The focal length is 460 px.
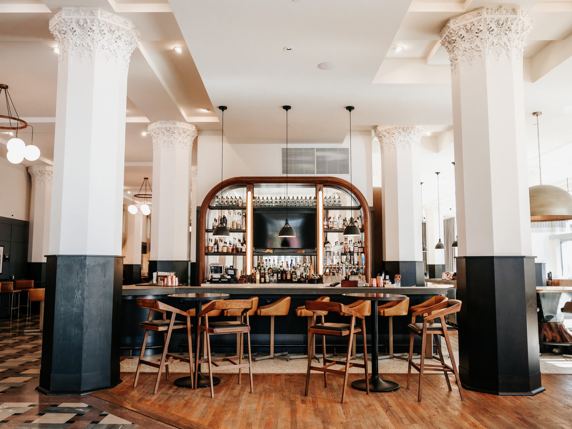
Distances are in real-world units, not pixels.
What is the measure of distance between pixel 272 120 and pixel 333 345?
3916 millimetres

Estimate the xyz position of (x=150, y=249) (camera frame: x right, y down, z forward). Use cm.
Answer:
(-257, 66, 866)

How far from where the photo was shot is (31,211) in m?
13.3

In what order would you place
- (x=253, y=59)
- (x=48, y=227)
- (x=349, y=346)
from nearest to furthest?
1. (x=349, y=346)
2. (x=253, y=59)
3. (x=48, y=227)

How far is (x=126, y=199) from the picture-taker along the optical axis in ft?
64.9

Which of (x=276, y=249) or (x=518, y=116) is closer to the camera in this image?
(x=518, y=116)

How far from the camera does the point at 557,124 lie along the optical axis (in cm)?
854

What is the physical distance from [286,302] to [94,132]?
3.36 meters

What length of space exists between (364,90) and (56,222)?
4486mm

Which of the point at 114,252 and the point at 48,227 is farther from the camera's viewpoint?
the point at 48,227

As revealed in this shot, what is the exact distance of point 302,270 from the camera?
31.2ft

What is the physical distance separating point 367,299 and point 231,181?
5331 millimetres

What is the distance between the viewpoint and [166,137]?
896 cm

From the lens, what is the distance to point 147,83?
22.3 ft

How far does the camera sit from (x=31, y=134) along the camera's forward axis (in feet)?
33.4

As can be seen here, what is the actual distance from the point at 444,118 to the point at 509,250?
13.0ft

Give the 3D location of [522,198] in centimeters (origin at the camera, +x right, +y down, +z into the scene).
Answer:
(247, -16, 483)

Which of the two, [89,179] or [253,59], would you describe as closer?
[89,179]

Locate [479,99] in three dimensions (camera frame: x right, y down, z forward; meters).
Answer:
(2.08, -1.23, 4.94)

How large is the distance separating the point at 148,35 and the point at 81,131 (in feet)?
5.29

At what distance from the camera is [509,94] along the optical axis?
16.1 feet

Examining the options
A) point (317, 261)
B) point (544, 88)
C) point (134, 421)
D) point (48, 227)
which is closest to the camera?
point (134, 421)

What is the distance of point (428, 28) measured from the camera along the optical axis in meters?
5.40
